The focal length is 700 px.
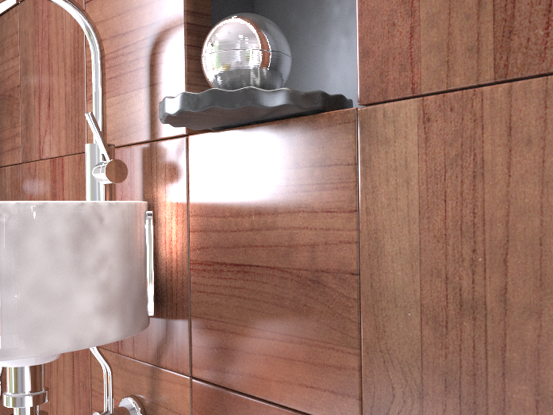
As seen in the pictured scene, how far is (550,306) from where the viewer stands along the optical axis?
521 millimetres

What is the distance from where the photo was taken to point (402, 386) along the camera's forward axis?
639mm

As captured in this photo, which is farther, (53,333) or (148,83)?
(148,83)

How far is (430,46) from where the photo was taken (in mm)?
609

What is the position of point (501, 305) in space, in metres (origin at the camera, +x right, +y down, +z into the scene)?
(0.18, 0.08, 0.55)

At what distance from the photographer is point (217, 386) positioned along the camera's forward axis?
0.88 meters

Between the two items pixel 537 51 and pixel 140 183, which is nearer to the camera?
pixel 537 51

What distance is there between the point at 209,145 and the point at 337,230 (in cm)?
26

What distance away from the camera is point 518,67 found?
1.77 ft

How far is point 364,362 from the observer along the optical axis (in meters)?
0.68

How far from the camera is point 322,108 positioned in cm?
73

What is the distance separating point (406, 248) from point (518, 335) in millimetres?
132

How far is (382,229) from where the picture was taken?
66cm

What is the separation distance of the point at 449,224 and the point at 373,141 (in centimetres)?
12

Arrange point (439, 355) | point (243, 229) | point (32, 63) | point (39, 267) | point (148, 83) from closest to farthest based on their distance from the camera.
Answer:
point (439, 355)
point (39, 267)
point (243, 229)
point (148, 83)
point (32, 63)

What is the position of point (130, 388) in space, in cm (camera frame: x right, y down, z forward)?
(-22, 27, 107)

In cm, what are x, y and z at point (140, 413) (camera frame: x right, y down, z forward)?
(-20, 30, 103)

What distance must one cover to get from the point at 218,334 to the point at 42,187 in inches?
24.4

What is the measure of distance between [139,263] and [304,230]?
0.26m

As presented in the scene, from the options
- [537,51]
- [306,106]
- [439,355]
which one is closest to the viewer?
[537,51]

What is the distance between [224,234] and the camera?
87 centimetres

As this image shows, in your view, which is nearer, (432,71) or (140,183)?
(432,71)

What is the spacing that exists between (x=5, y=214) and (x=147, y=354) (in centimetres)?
36
